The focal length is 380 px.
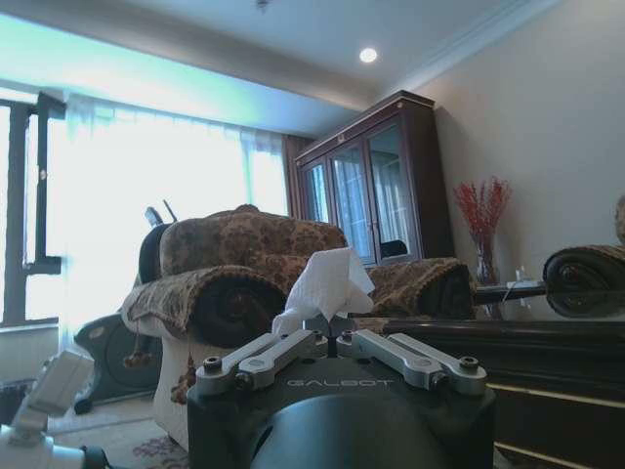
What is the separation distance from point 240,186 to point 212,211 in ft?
1.493

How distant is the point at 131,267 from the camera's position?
3.258 meters

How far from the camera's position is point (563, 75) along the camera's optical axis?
8.116 ft

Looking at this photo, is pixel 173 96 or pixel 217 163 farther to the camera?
pixel 217 163

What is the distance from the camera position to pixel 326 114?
12.622 ft

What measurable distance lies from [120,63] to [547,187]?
312.8 cm

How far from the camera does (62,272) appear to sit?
9.927ft

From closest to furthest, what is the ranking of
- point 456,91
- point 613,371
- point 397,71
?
1. point 613,371
2. point 456,91
3. point 397,71

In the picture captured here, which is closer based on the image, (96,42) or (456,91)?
(96,42)

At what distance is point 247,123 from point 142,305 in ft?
9.901

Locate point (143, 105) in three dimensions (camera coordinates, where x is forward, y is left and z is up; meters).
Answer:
(3.421, 1.488, 1.192)

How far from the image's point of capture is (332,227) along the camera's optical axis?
6.918 feet

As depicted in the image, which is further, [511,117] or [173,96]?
[173,96]

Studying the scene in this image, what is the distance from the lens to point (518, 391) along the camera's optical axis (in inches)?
22.75

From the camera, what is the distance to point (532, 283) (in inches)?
71.65

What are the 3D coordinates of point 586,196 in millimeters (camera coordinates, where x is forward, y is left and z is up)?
(2352, -1733, 251)

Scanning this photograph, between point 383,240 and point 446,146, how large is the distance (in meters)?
0.954

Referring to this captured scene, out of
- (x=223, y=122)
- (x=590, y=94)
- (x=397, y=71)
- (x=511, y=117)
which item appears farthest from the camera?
(x=223, y=122)

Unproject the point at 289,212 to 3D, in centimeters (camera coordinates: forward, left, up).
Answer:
(420.8, 20.3, 27.1)

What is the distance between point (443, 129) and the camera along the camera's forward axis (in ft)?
10.543

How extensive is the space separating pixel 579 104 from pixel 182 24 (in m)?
2.746

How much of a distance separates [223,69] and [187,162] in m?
1.057

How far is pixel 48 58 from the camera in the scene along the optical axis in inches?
105.38
